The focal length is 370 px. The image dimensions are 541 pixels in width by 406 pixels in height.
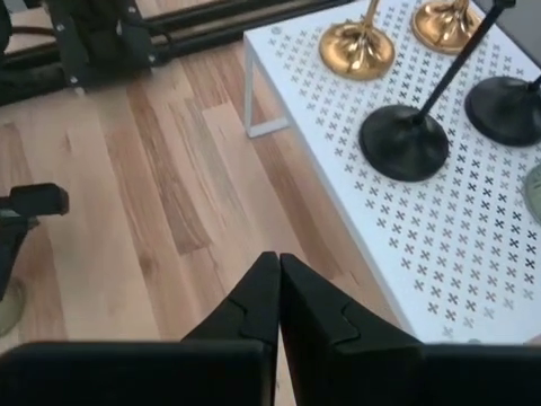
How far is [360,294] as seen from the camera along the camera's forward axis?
0.396 m

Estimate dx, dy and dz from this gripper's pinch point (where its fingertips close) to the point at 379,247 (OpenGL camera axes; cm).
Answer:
(7.1, -1.1, -14.6)

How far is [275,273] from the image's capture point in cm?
8.7

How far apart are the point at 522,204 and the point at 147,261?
0.345m

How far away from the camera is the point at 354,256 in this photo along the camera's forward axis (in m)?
0.413

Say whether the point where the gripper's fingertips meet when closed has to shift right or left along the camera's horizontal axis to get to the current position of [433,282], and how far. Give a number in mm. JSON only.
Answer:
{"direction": "right", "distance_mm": 104}

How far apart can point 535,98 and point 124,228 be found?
40.3cm

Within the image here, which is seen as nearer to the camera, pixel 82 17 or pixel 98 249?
pixel 98 249

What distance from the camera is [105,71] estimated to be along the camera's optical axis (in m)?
0.476

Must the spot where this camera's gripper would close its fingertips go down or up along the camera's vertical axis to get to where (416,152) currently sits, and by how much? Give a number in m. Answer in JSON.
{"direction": "up", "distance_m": 0.056}

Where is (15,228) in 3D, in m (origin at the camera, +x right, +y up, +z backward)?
(-0.215, -0.021, -0.290)

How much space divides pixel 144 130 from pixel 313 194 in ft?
0.762

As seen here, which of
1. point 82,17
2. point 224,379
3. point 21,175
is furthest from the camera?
point 82,17

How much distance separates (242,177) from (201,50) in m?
0.222

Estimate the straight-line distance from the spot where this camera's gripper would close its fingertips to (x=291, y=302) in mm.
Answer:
29

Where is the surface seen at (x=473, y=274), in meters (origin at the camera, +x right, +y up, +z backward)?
(0.136, -0.048, -0.253)

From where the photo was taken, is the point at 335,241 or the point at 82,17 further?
the point at 82,17

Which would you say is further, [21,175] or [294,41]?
[21,175]

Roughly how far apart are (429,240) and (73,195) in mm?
381

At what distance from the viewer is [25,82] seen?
1.508 ft

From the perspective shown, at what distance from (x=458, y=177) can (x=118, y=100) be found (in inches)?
16.45

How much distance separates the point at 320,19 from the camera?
35.2cm

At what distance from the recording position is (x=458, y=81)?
32.9 cm

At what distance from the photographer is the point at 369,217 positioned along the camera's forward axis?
26.5 centimetres

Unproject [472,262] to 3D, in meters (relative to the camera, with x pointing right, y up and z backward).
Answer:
(0.137, -0.040, -0.257)

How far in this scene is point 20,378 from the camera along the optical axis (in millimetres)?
32

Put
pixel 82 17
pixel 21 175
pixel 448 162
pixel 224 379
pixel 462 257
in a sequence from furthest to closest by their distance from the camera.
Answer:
pixel 82 17, pixel 21 175, pixel 448 162, pixel 462 257, pixel 224 379
